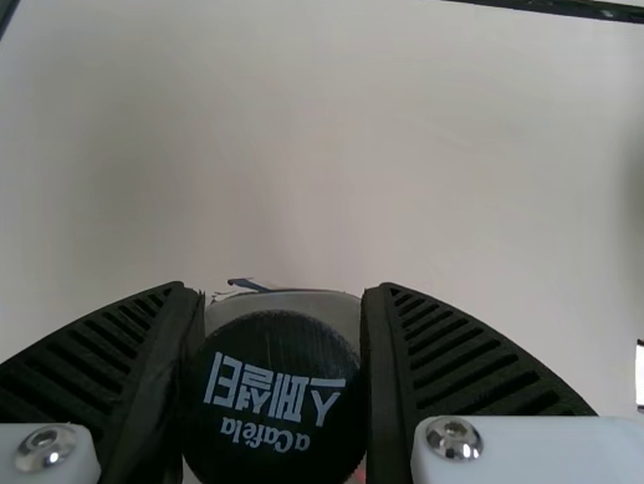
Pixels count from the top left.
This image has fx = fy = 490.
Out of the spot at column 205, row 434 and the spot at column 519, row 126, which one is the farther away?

The spot at column 519, row 126 is deeper.

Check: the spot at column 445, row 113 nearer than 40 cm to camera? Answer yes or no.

Yes

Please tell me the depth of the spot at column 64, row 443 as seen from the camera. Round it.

7 cm.

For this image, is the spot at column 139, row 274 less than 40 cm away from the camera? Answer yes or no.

Yes

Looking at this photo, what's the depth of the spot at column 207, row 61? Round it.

Around 32 cm.

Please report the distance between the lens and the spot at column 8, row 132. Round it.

That's 30 cm.

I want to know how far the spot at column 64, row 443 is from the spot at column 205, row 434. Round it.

About 3 cm apart.

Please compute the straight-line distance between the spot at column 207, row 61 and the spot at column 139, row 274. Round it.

About 15 cm, straight-line.

